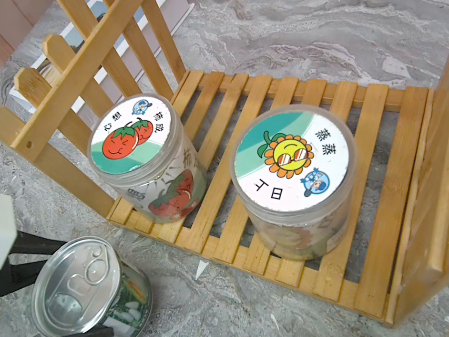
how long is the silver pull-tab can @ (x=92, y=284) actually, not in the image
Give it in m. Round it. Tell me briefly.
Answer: The estimated length of the silver pull-tab can @ (x=92, y=284) is 0.09 metres.
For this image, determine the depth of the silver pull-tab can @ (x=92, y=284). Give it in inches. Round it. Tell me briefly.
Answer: The camera sees the silver pull-tab can @ (x=92, y=284) at a depth of 10 inches.
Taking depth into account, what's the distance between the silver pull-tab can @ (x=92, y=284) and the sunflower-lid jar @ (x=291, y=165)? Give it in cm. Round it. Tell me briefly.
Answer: distance from the silver pull-tab can @ (x=92, y=284) to the sunflower-lid jar @ (x=291, y=165) is roughly 17 centimetres
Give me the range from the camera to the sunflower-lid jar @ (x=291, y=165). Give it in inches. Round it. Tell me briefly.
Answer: In camera coordinates, the sunflower-lid jar @ (x=291, y=165) has a depth of 8 inches.
